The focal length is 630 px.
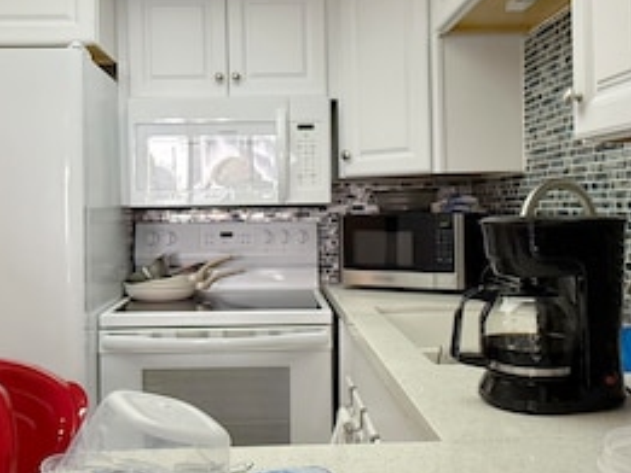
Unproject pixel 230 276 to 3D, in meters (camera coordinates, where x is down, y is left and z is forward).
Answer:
(0.16, 0.37, 2.73)

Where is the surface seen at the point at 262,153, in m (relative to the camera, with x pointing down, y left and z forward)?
(-0.34, 0.22, 2.49)

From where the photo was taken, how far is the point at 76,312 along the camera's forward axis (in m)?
1.99

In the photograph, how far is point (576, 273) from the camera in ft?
3.52

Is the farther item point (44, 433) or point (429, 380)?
point (429, 380)

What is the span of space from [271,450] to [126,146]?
1.77 m

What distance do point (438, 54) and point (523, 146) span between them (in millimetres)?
451

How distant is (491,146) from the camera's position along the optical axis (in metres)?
2.28

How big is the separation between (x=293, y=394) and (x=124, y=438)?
1.56 m

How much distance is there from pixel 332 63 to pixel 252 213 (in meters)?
0.74

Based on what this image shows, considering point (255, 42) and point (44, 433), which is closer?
point (44, 433)

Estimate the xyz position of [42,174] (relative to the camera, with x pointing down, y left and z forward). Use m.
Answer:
(-0.20, 0.88, 1.97)

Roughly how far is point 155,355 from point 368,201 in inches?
46.3

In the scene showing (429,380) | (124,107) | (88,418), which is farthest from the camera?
(124,107)

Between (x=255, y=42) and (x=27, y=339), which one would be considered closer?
(x=27, y=339)

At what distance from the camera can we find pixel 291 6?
2.51 metres

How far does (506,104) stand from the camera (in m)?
2.29

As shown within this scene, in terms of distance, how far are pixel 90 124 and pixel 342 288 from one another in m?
1.19

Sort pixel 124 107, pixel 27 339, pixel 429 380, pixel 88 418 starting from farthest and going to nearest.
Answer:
1. pixel 124 107
2. pixel 27 339
3. pixel 429 380
4. pixel 88 418

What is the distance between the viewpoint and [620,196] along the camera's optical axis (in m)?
1.71

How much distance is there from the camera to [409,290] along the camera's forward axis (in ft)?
7.96

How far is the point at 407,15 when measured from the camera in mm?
2285

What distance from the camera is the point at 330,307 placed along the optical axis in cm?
237
